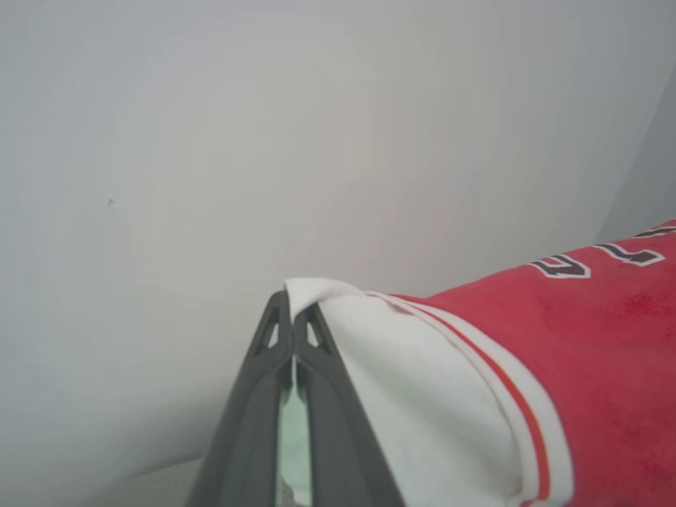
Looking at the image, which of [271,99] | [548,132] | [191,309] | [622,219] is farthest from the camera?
[622,219]

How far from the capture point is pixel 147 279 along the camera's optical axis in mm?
381

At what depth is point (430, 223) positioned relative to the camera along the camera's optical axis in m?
0.51

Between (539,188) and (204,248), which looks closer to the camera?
(204,248)

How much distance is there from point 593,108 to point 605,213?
23.2 centimetres

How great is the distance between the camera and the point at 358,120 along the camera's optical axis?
15.35 inches

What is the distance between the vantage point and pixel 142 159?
318 millimetres

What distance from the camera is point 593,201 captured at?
643 millimetres

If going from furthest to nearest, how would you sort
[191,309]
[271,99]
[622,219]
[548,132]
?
[622,219], [548,132], [191,309], [271,99]

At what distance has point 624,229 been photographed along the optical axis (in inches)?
29.05

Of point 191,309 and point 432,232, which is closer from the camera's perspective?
point 191,309

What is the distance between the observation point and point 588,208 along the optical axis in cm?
64.7

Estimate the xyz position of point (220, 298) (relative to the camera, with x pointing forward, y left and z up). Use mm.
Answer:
(435, 153, -58)

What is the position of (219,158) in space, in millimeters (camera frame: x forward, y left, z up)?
(348, 125, 101)

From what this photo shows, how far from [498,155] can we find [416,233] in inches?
6.09

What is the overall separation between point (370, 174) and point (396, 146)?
4.5cm

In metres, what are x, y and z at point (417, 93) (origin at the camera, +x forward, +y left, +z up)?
(0.407, -0.092, 0.188)

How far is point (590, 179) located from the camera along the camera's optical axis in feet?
1.99

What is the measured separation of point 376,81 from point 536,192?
13.17 inches

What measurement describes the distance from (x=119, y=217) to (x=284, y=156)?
189 mm

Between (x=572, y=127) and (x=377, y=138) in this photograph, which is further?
(x=572, y=127)

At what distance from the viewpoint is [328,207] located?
432mm

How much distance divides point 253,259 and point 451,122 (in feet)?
0.98
